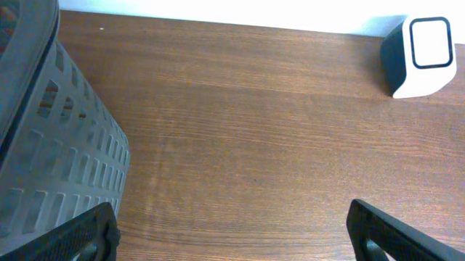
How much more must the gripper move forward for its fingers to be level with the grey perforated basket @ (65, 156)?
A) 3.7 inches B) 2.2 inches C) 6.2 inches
A) 3.7 inches

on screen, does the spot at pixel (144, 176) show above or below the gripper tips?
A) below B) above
B) above

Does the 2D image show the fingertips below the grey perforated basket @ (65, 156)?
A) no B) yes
B) yes

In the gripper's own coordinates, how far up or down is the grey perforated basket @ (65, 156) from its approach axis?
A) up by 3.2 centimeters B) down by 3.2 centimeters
B) down by 3.2 centimeters

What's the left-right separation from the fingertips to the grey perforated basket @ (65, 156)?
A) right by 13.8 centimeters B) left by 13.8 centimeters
B) left by 13.8 centimeters

